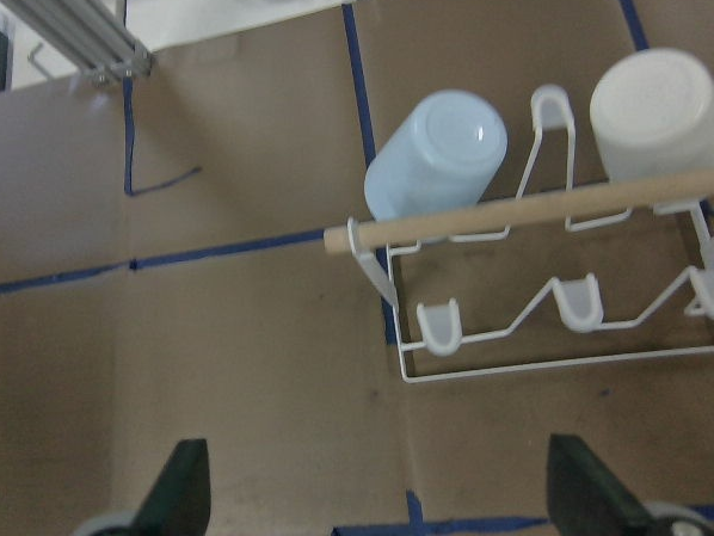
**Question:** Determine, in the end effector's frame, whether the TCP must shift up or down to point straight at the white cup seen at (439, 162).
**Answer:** up

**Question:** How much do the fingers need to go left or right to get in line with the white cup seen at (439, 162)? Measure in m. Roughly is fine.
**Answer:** right by 0.04

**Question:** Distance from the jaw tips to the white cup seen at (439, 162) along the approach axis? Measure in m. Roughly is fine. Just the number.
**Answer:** 0.15

